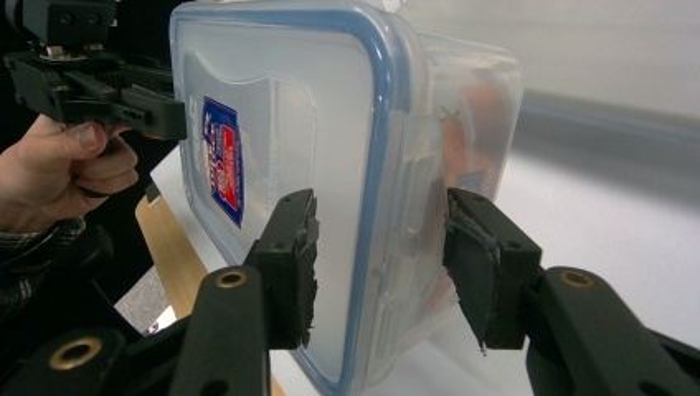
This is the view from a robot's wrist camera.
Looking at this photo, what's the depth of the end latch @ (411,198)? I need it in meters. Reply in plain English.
The z-distance from the camera to the end latch @ (411,198) is 0.091 meters.
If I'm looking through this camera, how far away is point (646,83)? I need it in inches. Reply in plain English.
Relative to the camera, point (646,83) sits at a depth of 7.9 inches.
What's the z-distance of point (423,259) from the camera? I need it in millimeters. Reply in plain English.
The distance from the camera to point (423,259) is 107 millimeters.
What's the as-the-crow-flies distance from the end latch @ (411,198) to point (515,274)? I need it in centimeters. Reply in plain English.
The Euclidean distance from the end latch @ (411,198) to point (515,274) measures 3.1 centimeters.
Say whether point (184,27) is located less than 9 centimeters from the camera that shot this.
no
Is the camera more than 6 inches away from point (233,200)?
yes
